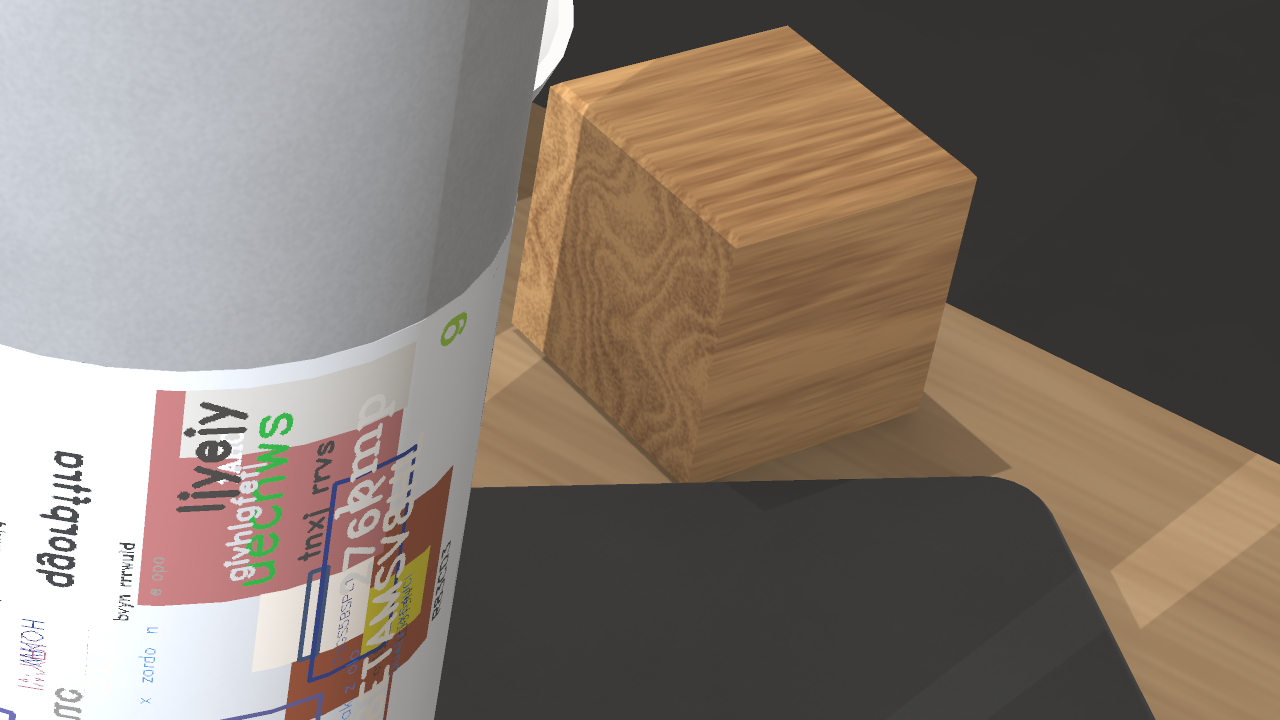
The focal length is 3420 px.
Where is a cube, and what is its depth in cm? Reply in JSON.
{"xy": [738, 251], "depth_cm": 59.4}
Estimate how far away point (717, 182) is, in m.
0.606
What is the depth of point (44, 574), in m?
0.390
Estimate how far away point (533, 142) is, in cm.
71.4
